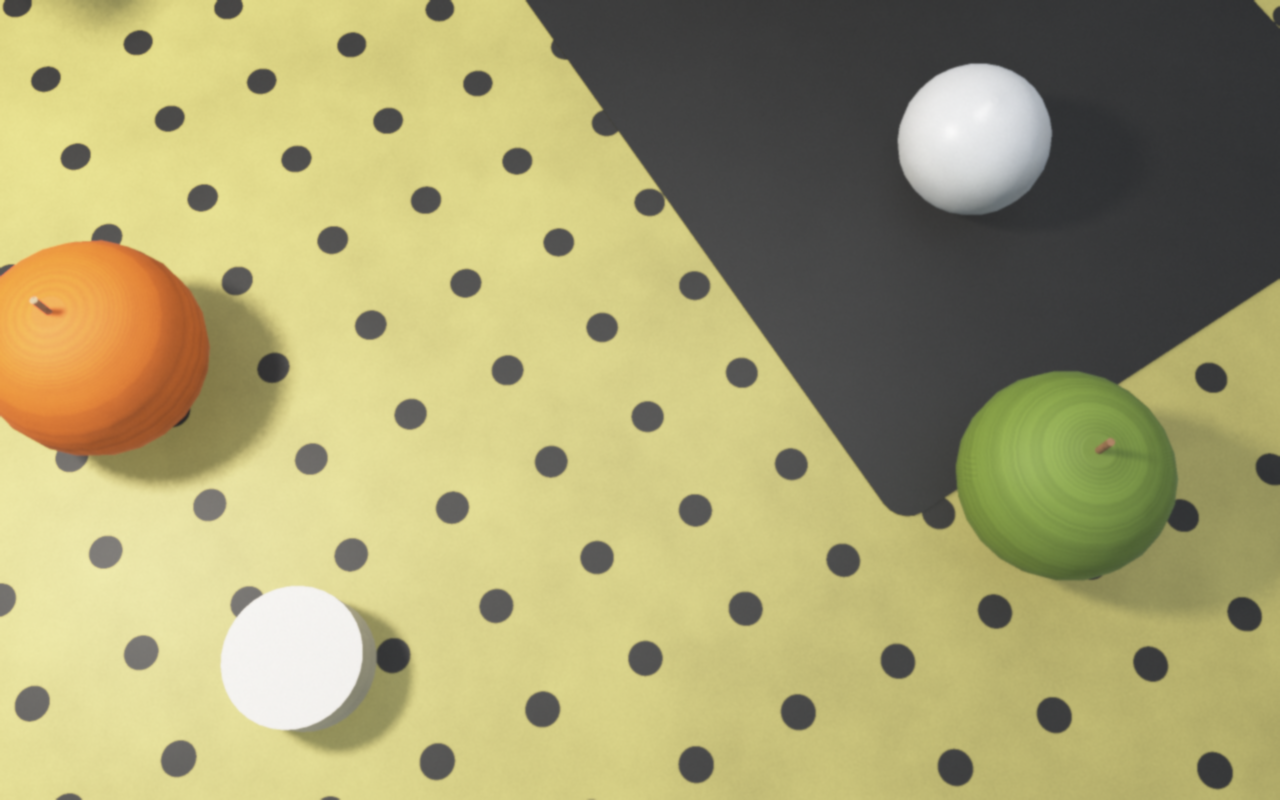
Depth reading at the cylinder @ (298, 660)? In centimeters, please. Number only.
40.4
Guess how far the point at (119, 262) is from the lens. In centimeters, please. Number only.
40.7
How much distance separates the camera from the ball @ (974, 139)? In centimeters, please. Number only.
43.0
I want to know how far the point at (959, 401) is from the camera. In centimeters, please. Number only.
45.5
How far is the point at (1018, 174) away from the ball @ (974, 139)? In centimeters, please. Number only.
2.3
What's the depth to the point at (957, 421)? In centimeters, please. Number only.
45.3
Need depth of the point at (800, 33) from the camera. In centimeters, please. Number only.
50.5
